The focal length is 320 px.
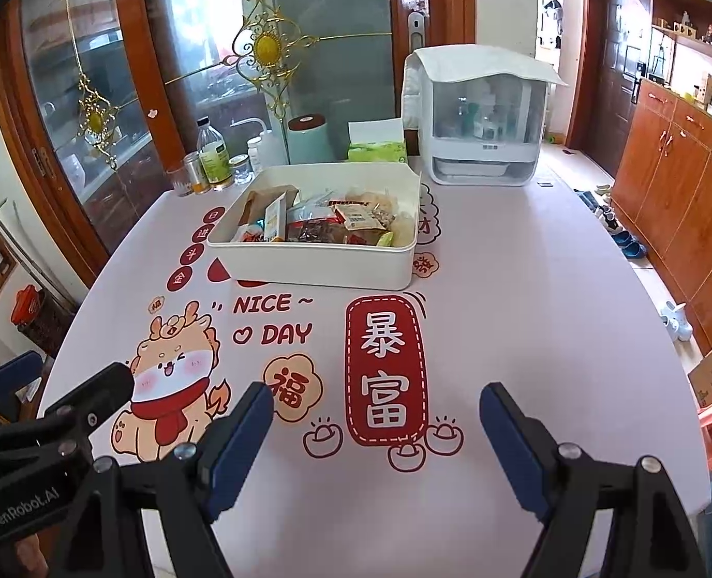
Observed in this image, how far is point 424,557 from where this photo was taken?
220mm

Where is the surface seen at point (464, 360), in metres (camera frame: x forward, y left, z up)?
(0.366, -0.133, -0.087)

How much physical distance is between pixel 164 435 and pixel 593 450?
1.761 feet

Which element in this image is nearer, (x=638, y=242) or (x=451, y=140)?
(x=451, y=140)

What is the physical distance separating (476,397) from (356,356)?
0.155 metres

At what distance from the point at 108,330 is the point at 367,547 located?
56.9 centimetres

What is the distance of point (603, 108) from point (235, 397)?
3.449m

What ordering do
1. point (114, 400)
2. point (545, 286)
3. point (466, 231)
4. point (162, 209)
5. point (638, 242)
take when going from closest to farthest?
point (114, 400), point (545, 286), point (466, 231), point (162, 209), point (638, 242)

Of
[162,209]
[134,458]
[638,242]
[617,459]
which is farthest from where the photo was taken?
[638,242]

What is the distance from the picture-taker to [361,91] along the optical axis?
0.675 metres

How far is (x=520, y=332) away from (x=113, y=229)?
1.826m

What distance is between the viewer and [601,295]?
400 millimetres

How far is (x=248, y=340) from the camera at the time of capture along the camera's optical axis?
1.384 feet

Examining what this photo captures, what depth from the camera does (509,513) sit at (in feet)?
0.770

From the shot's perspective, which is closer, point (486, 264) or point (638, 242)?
point (486, 264)

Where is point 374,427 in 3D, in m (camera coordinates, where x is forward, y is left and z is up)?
(0.323, -0.019, -0.152)

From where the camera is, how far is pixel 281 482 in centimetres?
28.9

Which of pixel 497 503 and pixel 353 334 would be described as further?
pixel 353 334

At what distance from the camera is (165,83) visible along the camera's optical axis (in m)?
0.605

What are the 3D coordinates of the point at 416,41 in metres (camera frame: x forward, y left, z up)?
(0.559, -0.127, 0.579)

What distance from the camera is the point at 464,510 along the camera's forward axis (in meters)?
0.247

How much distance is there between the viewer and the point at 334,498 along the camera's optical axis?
27.3 centimetres

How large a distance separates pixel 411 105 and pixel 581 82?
2.820 metres
